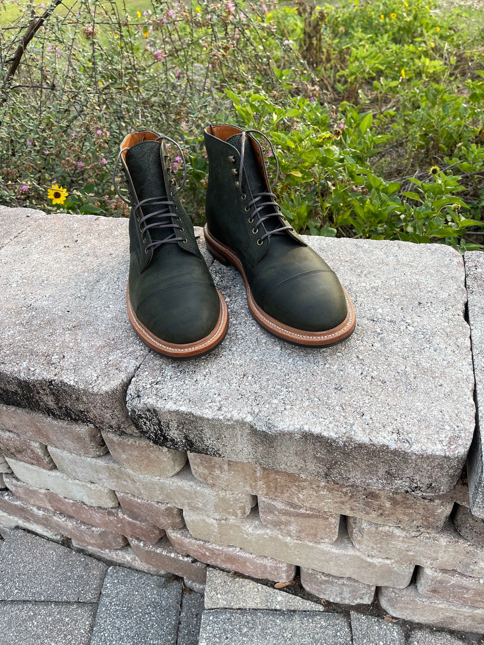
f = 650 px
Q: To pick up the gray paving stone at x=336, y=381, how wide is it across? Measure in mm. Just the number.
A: 358
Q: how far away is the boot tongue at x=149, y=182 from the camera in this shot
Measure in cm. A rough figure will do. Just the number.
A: 77
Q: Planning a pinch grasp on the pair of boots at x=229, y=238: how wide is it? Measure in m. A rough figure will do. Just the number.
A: 0.25
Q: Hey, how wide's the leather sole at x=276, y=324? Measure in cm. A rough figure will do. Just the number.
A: 9
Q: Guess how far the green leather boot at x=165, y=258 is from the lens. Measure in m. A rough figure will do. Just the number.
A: 0.76
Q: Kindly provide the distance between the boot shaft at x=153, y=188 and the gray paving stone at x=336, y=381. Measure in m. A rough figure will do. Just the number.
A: 0.31
